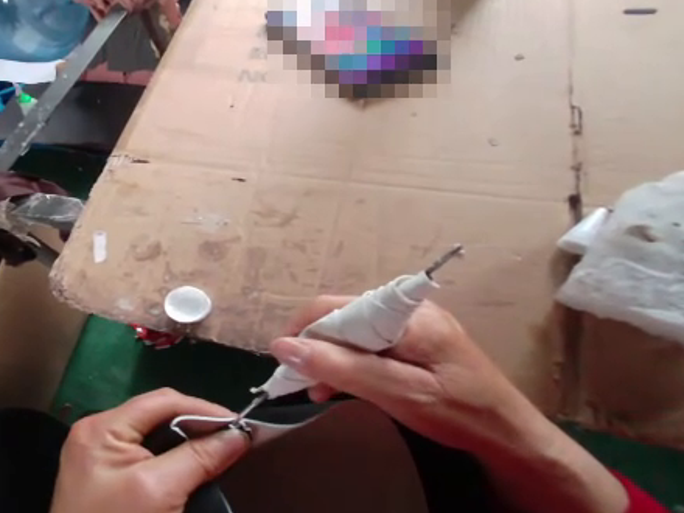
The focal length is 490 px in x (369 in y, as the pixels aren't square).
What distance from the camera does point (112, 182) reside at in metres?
0.363

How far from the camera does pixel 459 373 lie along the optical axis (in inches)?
10.23

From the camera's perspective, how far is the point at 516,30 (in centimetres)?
43.6

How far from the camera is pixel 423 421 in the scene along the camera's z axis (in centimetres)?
25.9

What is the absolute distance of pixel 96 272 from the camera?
33.4cm

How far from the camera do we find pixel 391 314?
9.37 inches

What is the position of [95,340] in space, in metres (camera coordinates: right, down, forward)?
(-0.504, 0.243, 0.946)

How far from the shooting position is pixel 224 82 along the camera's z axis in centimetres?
40.7

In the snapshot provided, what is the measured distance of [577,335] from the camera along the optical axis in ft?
1.141

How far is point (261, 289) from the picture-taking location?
33.9cm
